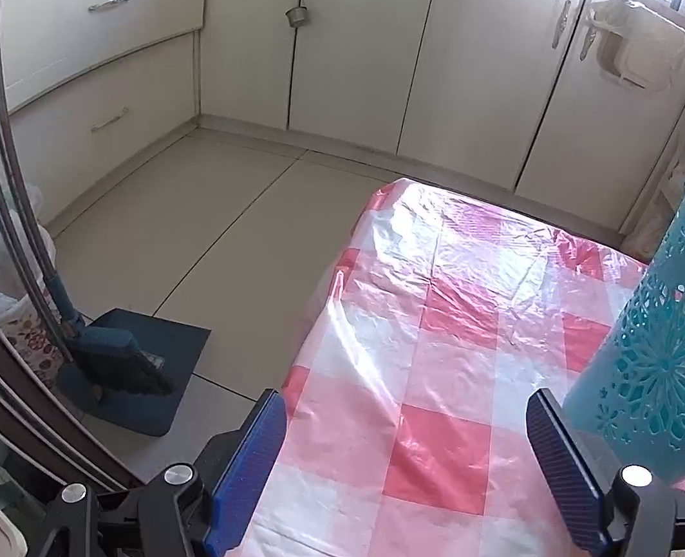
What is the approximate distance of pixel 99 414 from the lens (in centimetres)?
57.0

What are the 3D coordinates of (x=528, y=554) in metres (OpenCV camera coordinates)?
(0.090, 0.143, 0.151)

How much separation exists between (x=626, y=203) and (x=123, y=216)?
1.449 m

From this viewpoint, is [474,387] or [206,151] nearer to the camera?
[474,387]

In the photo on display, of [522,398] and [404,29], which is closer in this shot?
[522,398]

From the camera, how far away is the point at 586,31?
696 millimetres

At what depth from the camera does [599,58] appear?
722mm

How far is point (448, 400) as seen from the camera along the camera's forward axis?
217mm

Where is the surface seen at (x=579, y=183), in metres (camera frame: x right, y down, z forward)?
(0.674, -0.283, 0.975)

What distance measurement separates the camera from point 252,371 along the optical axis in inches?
27.83

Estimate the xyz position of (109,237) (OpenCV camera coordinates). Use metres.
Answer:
(-0.627, -0.112, 0.922)

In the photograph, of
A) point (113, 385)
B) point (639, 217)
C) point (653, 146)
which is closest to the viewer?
point (113, 385)

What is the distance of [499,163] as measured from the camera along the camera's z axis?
1.045 meters

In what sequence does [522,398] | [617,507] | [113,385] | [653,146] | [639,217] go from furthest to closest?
[639,217] > [653,146] > [113,385] > [522,398] > [617,507]

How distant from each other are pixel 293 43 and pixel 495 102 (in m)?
0.605

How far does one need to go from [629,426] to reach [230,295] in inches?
30.70

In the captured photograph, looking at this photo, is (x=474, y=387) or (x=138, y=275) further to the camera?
(x=138, y=275)

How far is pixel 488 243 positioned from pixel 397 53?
851 millimetres

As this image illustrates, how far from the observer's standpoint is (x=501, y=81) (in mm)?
889

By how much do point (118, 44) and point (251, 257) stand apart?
695mm

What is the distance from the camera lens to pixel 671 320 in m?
0.122

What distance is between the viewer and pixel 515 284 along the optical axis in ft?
0.958

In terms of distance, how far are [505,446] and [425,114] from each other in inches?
40.24
